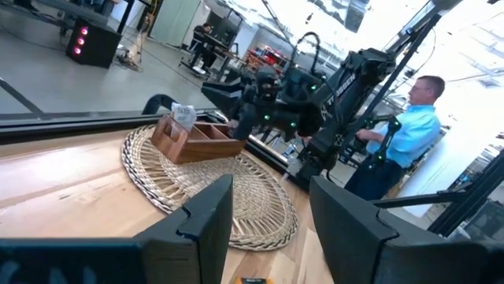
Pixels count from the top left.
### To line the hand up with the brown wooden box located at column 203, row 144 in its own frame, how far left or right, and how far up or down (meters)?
It's 0.11 meters left and 0.12 meters down.

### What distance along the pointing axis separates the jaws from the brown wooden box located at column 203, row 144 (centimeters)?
Still 39 centimeters.

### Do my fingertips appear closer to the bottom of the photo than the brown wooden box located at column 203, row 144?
Yes.

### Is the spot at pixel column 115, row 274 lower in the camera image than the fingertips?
Yes.

